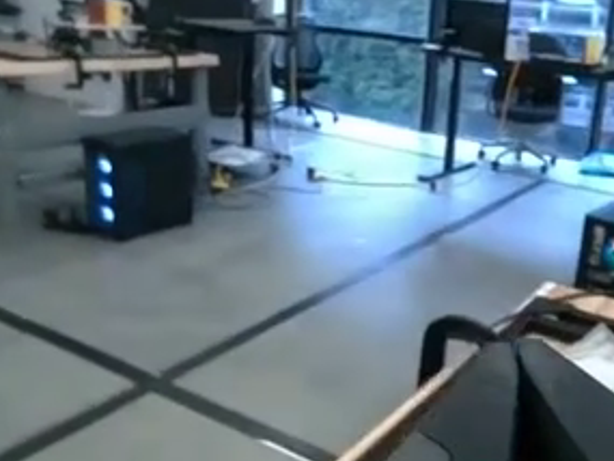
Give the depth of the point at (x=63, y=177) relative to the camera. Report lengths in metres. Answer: 3.56
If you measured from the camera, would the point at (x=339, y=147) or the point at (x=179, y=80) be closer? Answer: point at (x=179, y=80)
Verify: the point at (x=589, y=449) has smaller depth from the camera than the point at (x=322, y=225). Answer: yes
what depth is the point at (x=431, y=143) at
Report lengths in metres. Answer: 5.17
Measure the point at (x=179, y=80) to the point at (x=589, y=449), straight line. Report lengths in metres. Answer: 3.86
